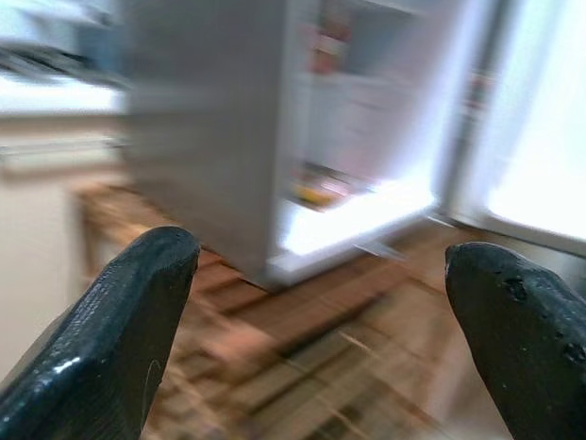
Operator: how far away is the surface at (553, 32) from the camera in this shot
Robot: Approximately 49.6 centimeters.
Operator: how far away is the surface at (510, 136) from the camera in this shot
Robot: Approximately 55.9 centimeters.
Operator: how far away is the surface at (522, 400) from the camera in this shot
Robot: Approximately 7.2 centimeters.
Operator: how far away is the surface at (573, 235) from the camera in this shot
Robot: Approximately 53.7 centimeters.
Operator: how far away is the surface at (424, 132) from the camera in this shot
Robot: Approximately 67.4 centimeters.
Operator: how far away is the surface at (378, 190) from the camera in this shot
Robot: Approximately 67.8 centimeters.
